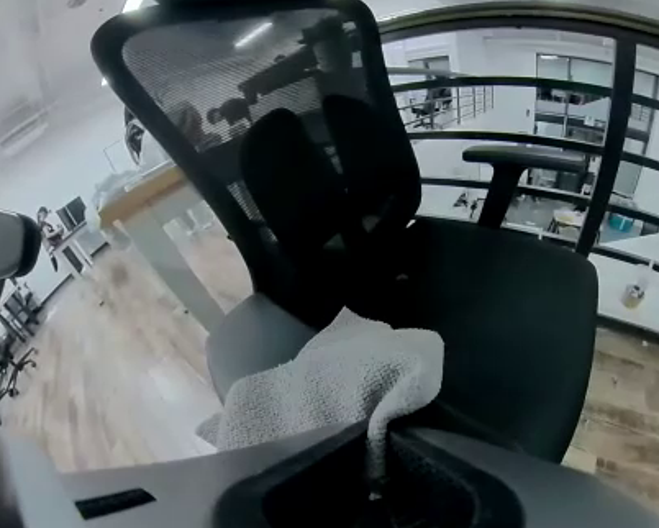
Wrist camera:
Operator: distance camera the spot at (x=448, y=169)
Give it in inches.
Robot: 115.6 in.
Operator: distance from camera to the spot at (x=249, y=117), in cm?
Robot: 35.2 cm.
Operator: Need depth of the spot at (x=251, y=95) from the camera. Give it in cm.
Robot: 35.2 cm.
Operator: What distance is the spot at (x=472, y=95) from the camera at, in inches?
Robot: 153.7 in.
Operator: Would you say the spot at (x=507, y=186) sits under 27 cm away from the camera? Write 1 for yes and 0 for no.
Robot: 0
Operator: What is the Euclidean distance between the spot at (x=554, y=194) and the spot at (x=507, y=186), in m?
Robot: 0.428 m.
